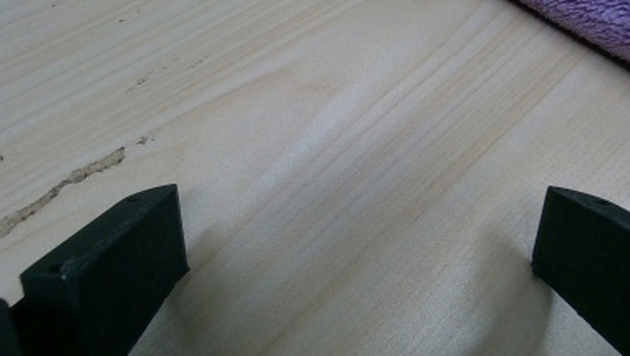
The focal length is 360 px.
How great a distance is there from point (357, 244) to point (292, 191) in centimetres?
2.5

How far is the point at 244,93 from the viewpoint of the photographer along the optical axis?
12.5 centimetres

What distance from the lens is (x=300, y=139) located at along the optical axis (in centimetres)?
11.6

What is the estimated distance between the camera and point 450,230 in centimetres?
10.2

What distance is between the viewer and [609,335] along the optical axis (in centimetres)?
6.5

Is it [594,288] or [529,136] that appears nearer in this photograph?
[594,288]

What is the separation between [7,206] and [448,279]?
0.423 ft

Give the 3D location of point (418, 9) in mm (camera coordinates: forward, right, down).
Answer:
(142, 42, -68)

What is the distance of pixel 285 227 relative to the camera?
10.4cm

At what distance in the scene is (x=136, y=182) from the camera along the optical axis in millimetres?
111

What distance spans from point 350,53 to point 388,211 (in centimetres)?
6.2

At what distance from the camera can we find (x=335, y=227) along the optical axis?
10.3 centimetres

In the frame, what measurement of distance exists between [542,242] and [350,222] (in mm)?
48

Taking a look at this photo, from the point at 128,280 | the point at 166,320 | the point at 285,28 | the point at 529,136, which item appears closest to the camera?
the point at 128,280

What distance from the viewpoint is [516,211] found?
0.104 metres

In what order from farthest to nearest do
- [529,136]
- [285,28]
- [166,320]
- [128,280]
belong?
[285,28]
[529,136]
[166,320]
[128,280]

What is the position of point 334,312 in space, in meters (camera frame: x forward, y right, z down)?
(0.093, 0.005, 0.035)

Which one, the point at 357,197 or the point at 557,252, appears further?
the point at 357,197

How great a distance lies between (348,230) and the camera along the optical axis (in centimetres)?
10.3

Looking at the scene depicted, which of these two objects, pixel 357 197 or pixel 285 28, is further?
pixel 285 28

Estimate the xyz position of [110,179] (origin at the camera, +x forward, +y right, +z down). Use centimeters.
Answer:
(11.2, -6.3, 0.0)

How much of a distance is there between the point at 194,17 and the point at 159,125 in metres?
0.051

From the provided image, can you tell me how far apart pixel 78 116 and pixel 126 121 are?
17 millimetres
